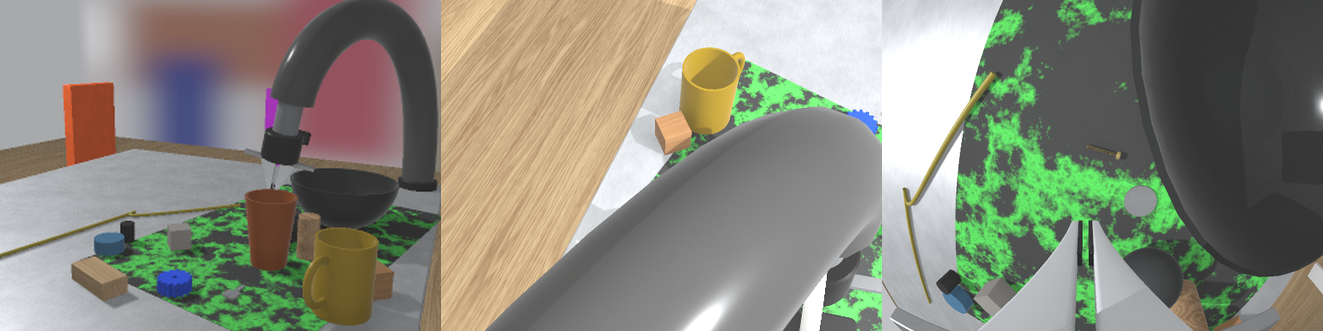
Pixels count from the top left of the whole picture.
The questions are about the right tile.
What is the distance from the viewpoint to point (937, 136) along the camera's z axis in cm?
16.7

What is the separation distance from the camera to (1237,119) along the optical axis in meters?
0.132

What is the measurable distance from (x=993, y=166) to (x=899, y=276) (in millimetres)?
482

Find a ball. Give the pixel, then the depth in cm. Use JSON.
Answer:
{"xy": [1157, 272], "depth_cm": 12.3}

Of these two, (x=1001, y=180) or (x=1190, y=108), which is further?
(x=1001, y=180)

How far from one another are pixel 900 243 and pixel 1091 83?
420 millimetres

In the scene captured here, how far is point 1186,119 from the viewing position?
12.5 cm

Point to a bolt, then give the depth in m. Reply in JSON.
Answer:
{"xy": [1105, 151], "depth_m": 0.149}

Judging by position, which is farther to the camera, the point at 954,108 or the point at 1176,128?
the point at 954,108

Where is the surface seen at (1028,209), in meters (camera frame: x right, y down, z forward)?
(-0.064, 0.039, 0.171)

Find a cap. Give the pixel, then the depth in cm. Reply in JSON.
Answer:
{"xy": [949, 282], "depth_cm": 19.2}

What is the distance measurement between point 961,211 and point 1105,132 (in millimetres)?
173

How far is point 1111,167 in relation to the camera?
15.5 centimetres

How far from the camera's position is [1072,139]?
153mm

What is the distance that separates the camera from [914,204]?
0.195 metres

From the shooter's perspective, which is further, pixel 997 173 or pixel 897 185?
pixel 897 185

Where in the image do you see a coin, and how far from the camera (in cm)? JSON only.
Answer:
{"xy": [1140, 200], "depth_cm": 15.6}

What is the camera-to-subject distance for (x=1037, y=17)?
0.132 m

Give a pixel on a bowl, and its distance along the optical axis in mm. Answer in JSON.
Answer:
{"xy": [1258, 123], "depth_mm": 130}

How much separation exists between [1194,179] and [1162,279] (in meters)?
0.069

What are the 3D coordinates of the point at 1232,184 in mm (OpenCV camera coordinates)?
(92, 14, 126)

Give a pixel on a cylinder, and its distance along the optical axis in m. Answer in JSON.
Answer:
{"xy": [1190, 308], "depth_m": 0.136}

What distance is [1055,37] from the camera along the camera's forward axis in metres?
0.136
